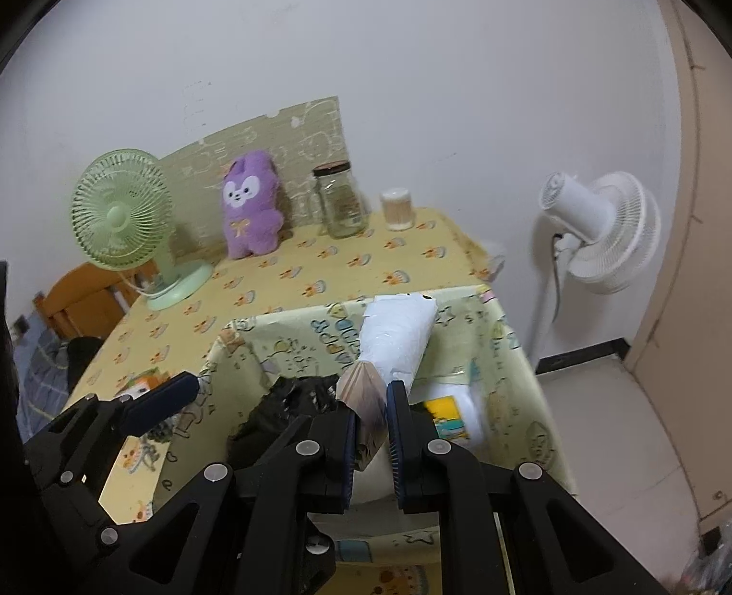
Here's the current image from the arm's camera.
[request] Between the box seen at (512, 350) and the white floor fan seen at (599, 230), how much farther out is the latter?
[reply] Around 12.1 inches.
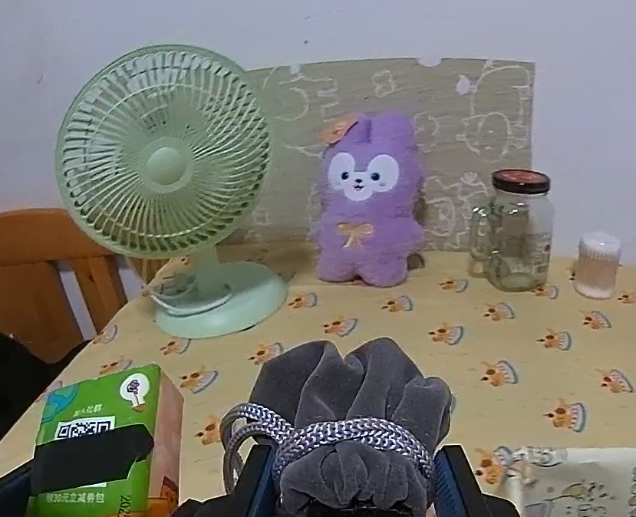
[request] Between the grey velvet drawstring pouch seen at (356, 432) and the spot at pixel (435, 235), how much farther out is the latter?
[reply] Around 22.4 inches.
